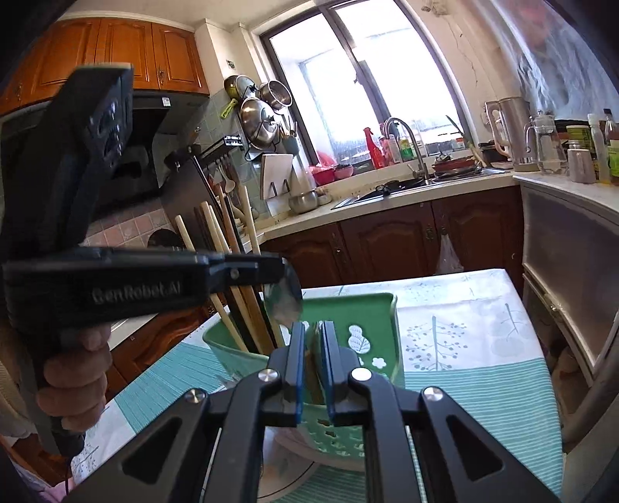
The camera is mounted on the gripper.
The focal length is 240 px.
Operator: Which is nearer in depth, point (x=389, y=231) or point (x=409, y=135)?
Robot: The nearer one is point (x=389, y=231).
Operator: the depth at point (x=475, y=425) in mm?
Robot: Looks like 45 millimeters.
Operator: i need the depth for point (x=190, y=236)
In mm, please.
Robot: About 1121 millimeters from the camera.
Operator: If I'm looking through this camera, how far away is point (x=163, y=221) in mm?
Robot: About 1111 millimeters.
